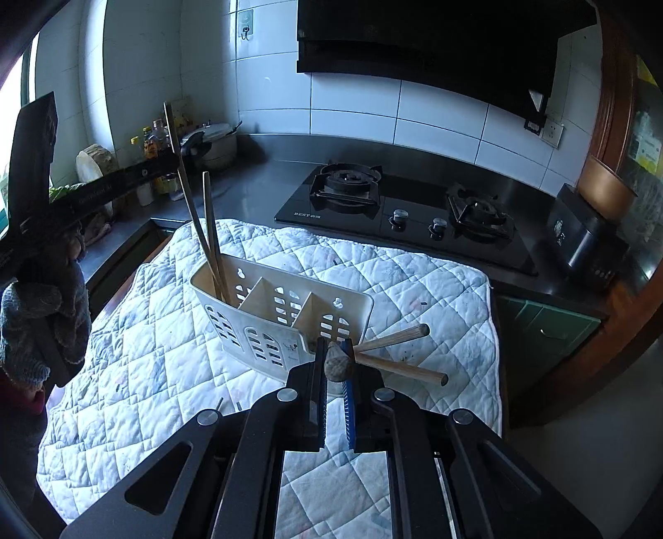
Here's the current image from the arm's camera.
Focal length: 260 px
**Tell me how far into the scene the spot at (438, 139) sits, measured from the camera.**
78.0cm

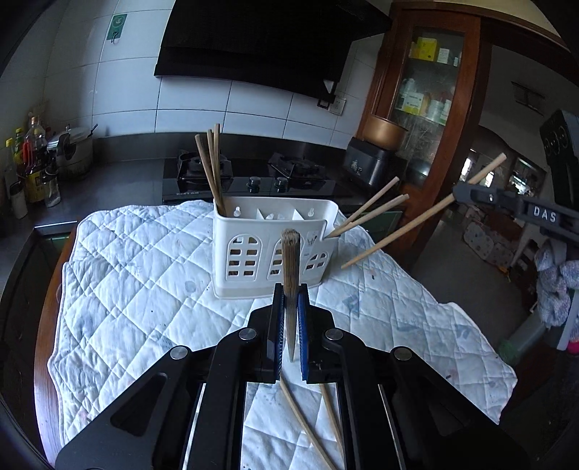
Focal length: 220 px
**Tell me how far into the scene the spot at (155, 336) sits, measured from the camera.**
23.4cm

